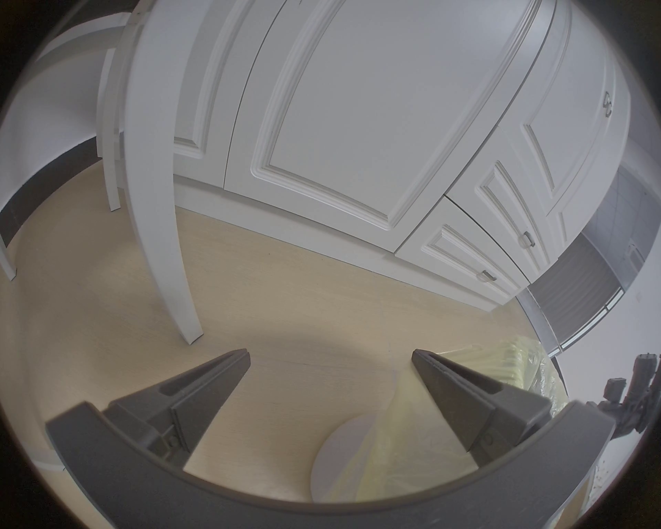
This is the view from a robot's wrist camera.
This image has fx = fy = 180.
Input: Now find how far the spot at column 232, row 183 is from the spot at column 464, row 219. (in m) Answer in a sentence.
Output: The distance from the spot at column 464, row 219 to the spot at column 232, row 183 is 0.502 m.
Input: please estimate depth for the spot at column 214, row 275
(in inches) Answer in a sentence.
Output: Measured from the camera, the spot at column 214, row 275 is 10.8 in away.
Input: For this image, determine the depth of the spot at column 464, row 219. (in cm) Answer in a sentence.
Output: The spot at column 464, row 219 has a depth from the camera of 34.7 cm.
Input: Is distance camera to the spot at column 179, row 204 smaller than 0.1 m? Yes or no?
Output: No.
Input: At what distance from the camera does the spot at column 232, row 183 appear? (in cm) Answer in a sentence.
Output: The spot at column 232, row 183 has a depth from the camera of 29.3 cm.
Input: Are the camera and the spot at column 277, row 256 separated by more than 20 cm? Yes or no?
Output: Yes.
